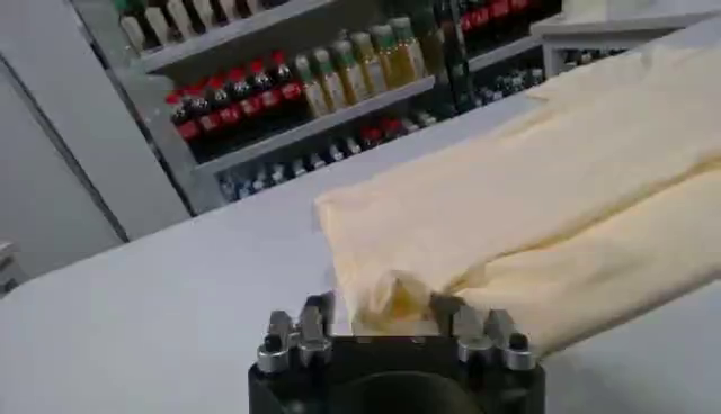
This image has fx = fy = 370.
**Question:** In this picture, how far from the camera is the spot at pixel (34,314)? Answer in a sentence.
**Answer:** I'd estimate 44.3 cm.

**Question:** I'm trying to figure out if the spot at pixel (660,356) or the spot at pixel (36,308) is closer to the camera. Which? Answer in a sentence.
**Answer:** Pretty sure it's the spot at pixel (660,356).

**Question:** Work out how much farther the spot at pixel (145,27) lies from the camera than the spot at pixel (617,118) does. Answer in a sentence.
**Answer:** The spot at pixel (145,27) sits 72.8 cm further back.

